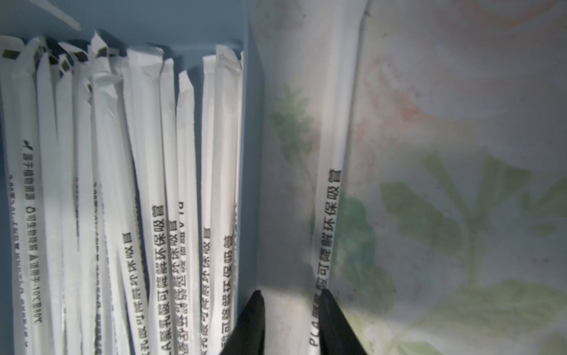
With respect to the gripper, is the straws located at x=144, y=138 located on the left or on the right?
Left.
How far to go forward till I'm level with the straws located at x=144, y=138? Report lengths in m.
0.045m.
In the wrist camera image, does the gripper need to move up or down to point straight at the straws located at x=144, y=138?
Up.
